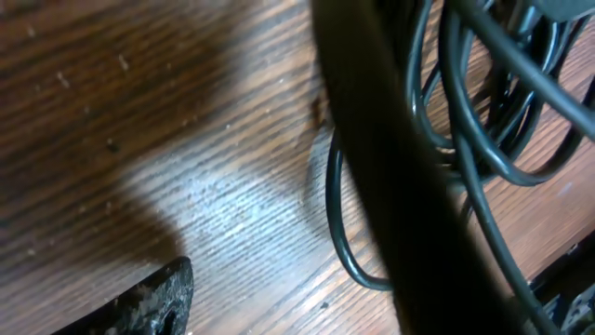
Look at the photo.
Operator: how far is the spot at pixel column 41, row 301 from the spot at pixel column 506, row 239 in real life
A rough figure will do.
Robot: 251 millimetres
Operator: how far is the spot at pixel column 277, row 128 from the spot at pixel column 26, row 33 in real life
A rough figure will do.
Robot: 61 millimetres
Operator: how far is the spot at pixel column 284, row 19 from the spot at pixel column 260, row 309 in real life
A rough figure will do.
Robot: 114 millimetres
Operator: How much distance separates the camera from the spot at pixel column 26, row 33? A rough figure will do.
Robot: 61 millimetres
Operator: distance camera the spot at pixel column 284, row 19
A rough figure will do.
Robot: 81 millimetres
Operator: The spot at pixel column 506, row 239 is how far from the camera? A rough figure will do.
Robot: 209 millimetres
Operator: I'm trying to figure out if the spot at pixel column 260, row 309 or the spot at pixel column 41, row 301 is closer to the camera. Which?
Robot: the spot at pixel column 41, row 301
